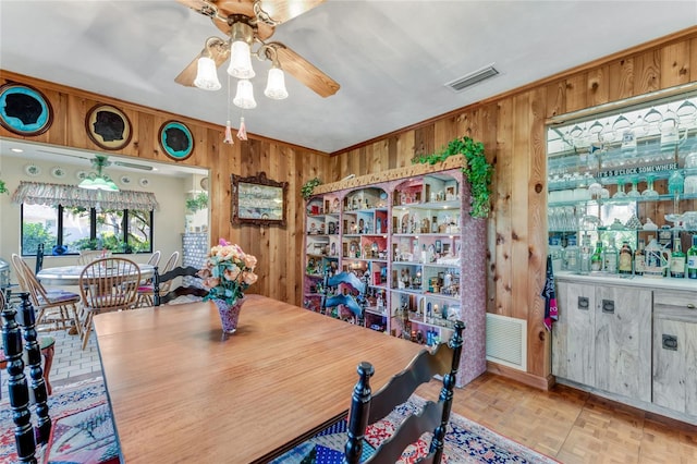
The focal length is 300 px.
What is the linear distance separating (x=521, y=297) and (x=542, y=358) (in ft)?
1.69

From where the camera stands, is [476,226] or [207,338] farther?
[476,226]

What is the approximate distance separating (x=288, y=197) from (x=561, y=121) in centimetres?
318

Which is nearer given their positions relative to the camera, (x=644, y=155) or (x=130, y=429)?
(x=130, y=429)

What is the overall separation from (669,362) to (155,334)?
3.24 metres

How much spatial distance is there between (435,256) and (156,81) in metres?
2.98

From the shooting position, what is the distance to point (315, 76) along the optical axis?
1.91 metres

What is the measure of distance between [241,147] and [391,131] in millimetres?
1898

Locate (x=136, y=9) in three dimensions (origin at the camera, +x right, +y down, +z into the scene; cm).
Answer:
(-123, -130, 177)

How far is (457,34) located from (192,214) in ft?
22.5

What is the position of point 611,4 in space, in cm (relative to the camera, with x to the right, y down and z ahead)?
(152, -131, 175)

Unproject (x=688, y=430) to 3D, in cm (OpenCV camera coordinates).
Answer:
(223, 130, 199)

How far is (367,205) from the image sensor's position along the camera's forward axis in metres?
3.76

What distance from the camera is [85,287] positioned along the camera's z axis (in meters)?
3.53

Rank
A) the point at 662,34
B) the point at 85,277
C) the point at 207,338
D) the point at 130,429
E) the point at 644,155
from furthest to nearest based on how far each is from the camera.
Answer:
1. the point at 85,277
2. the point at 644,155
3. the point at 662,34
4. the point at 207,338
5. the point at 130,429

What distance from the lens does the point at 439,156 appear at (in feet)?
9.27

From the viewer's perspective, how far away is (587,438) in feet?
6.34

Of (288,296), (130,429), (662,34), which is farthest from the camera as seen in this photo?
(288,296)

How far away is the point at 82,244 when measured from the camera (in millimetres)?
6137

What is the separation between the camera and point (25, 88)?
2.54 metres

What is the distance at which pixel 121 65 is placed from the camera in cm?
236

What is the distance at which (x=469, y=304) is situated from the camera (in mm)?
2684

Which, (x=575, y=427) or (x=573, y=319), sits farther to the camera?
(x=573, y=319)
